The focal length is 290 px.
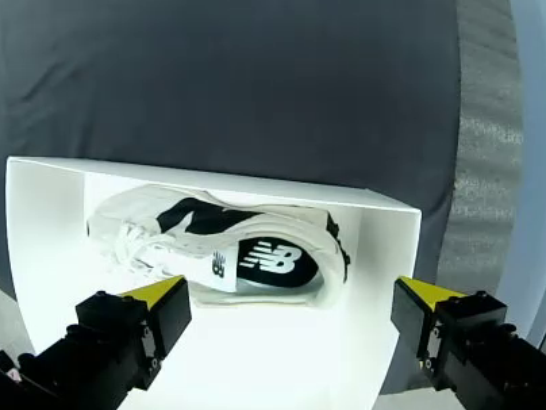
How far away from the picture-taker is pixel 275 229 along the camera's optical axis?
246 mm

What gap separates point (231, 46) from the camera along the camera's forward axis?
299 mm

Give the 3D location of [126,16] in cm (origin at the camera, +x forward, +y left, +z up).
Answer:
(29.9, 21.4, 25.5)

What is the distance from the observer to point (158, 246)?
24.7 cm

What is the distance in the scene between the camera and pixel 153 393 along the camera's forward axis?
315mm

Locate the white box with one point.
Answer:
(39, 249)

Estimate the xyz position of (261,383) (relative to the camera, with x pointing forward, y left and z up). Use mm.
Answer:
(356, 21, -259)

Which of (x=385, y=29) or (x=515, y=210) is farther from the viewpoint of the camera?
(x=515, y=210)

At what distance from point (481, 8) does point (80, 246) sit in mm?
684

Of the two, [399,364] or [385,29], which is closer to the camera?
[385,29]

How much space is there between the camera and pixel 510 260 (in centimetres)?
31.7

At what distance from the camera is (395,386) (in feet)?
1.15

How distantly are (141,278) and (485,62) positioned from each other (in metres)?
0.50

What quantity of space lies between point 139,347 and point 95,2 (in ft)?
1.58

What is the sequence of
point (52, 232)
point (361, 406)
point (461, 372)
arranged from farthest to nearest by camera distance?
point (52, 232)
point (361, 406)
point (461, 372)

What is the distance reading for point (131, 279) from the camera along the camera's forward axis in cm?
26.4

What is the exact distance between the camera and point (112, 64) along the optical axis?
0.31 m

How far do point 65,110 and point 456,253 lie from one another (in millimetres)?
586
